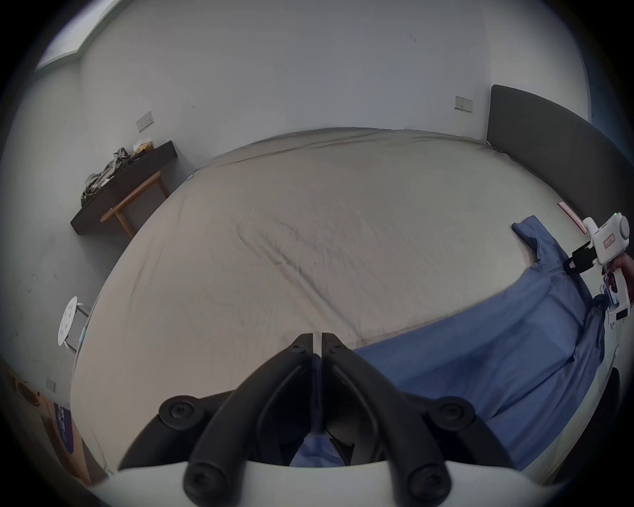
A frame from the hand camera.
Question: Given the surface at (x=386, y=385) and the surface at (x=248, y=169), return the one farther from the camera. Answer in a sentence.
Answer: In terms of distance to the camera, between the surface at (x=386, y=385) and the surface at (x=248, y=169) the larger belongs to the surface at (x=248, y=169).

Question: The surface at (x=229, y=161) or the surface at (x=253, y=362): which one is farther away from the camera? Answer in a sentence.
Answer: Out of the surface at (x=229, y=161) and the surface at (x=253, y=362), the one further from the camera is the surface at (x=229, y=161).

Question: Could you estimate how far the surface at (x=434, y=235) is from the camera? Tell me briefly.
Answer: Measured from the camera, the surface at (x=434, y=235) is 11.5in away.

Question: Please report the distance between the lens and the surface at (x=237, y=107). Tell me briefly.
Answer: The depth of the surface at (x=237, y=107) is 31.8in.

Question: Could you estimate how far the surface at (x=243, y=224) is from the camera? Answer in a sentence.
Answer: The z-distance from the camera to the surface at (x=243, y=224) is 14.9in.

